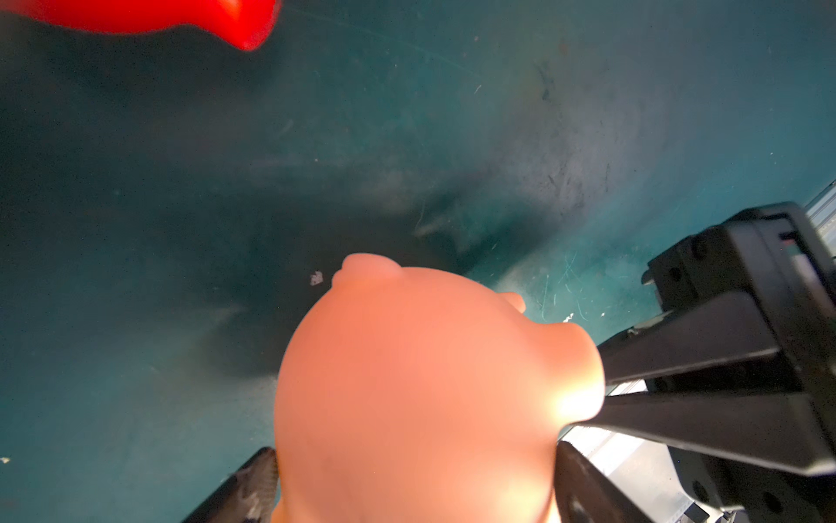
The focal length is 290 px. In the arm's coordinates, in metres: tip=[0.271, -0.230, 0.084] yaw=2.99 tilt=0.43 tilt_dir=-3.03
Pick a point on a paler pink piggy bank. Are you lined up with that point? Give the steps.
Paler pink piggy bank: at (431, 393)
Where the gripper would land: (361, 327)
Error right in the picture ≈ -0.001 m
Error up in the picture ≈ 0.027 m, ignoring height (the point only appears below the landing spot because of the viewpoint)
Picture right, in the arm's axes = (cos(yaw), sin(yaw)) = (cos(2.99), sin(2.99)) = (-0.989, 0.151)
Picture up, in the arm's axes = (-sin(yaw), cos(yaw)) = (-0.151, -0.989)
Move = error right × picture right + error up × picture up = -0.001 × (-0.989, 0.151) + 0.027 × (-0.151, -0.989) = (-0.003, -0.027) m
New position = tip + move = (0.271, -0.230) + (-0.003, -0.027) = (0.268, -0.257) m
Distance to move = √((-0.003)² + (-0.027)²) = 0.027 m
Lined up (within 0.02 m)? 0.027 ≥ 0.02, so no
